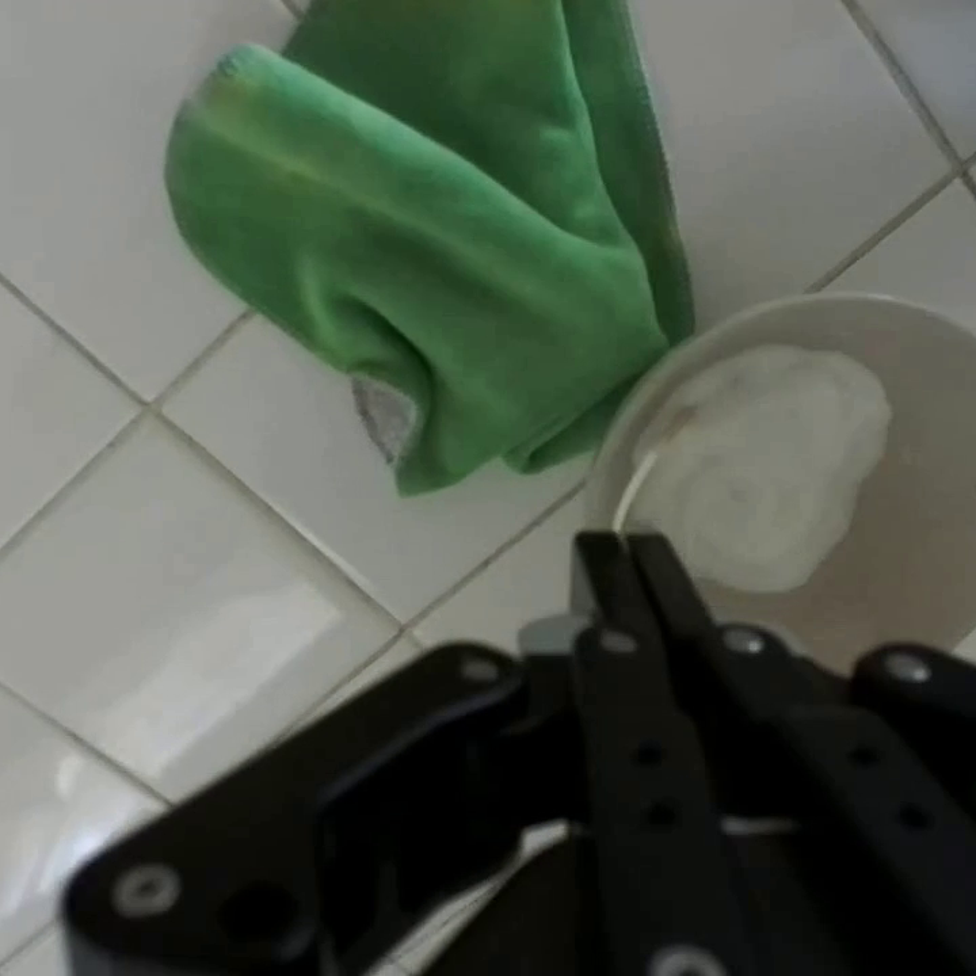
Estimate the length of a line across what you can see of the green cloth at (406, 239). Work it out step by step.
True size ≈ 13.0 cm
Edge pixels: (217, 277), (669, 187)
Size in pixels = √((669 − 217)² + (277 − 187)²) = 461 px
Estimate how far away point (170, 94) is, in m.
0.268
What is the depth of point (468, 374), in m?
0.279
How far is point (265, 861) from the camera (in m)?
0.089
